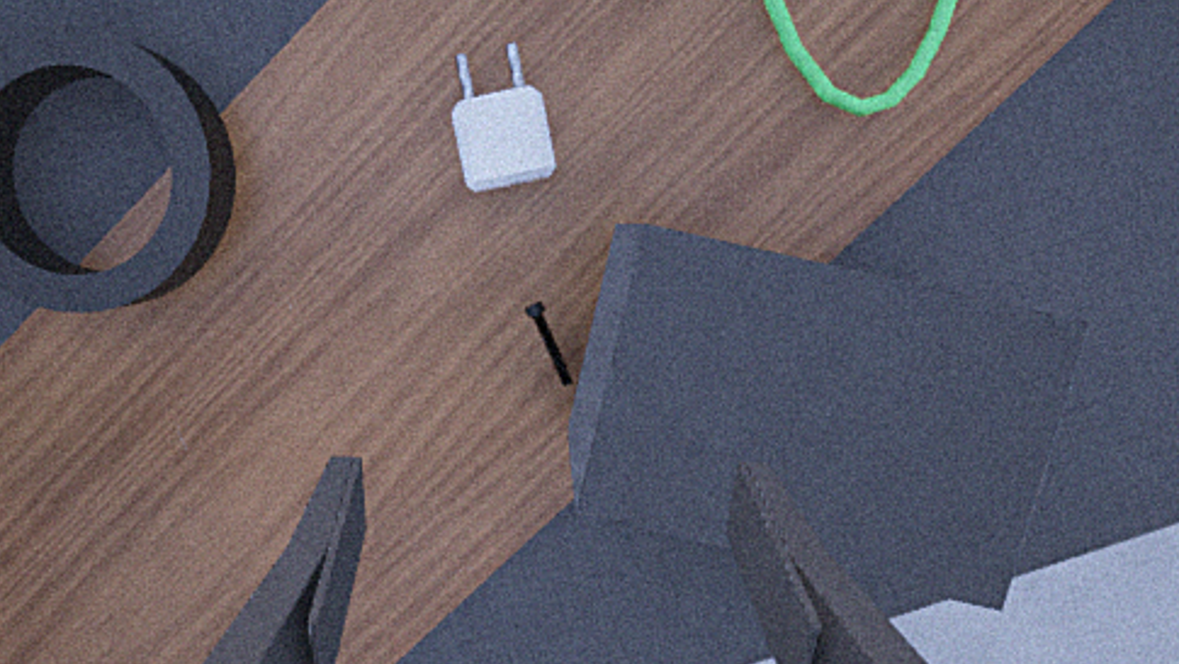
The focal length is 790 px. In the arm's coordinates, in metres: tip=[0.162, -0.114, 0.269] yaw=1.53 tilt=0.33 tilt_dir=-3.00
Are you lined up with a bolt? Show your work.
Bolt: pixel (550, 341)
Going straight down, the gripper lands at: (547, 344)
Gap right in the picture: about 0.001 m
Gap up in the picture: about 0.002 m
Picture right, in the arm's axes = (cos(yaw), sin(yaw)) = (cos(1.53), sin(1.53)) = (0.041, 0.999)
Picture up, in the arm's axes = (-sin(yaw), cos(yaw)) = (-0.999, 0.041)
Move = gap right * picture right + gap up * picture up = 0.001 * (0.041, 0.999) + 0.002 * (-0.999, 0.041) = (-0.002, 0.001) m
Goal = tip + move = (0.162, -0.114) + (-0.002, 0.001) = (0.160, -0.113) m
Length of the move = sqrt((-0.002)^2 + 0.001^2) = 0.002 m
Lined up (within 0.02 m)? 0.002 < 0.02, so yes
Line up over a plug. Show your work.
Plug: pixel (501, 130)
Going straight down, the gripper lands at: (547, 344)
Gap right in the picture: about -0.017 m
Gap up in the picture: about 0.080 m
Picture right, in the arm's axes = (cos(yaw), sin(yaw)) = (cos(1.53), sin(1.53)) = (0.041, 0.999)
Picture up, in the arm's axes = (-sin(yaw), cos(yaw)) = (-0.999, 0.041)
Move = gap right * picture right + gap up * picture up = -0.017 * (0.041, 0.999) + 0.080 * (-0.999, 0.041) = (-0.081, -0.014) m
Goal = tip + move = (0.162, -0.114) + (-0.081, -0.014) = (0.081, -0.128) m
Length of the move = sqrt((-0.081)^2 + (-0.014)^2) = 0.082 m
Lined up already (within 0.02 m)? 0.082 >= 0.02, so no
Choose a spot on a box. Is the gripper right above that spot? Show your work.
Box: pixel (825, 400)
Going straight down, the gripper lands at: (547, 344)
Gap right in the picture: about 0.076 m
Gap up in the picture: about 0.000 m
Picture right, in the arm's axes = (cos(yaw), sin(yaw)) = (cos(1.53), sin(1.53)) = (0.041, 0.999)
Picture up, in the arm's axes = (-sin(yaw), cos(yaw)) = (-0.999, 0.041)
Move = gap right * picture right + gap up * picture up = 0.076 * (0.041, 0.999) + 0.000 * (-0.999, 0.041) = (0.003, 0.076) m
Goal = tip + move = (0.162, -0.114) + (0.003, 0.076) = (0.165, -0.038) m
Length of the move = sqrt(0.003^2 + 0.076^2) = 0.076 m
Lined up (within 0.02 m)? 0.076 >= 0.02, so no
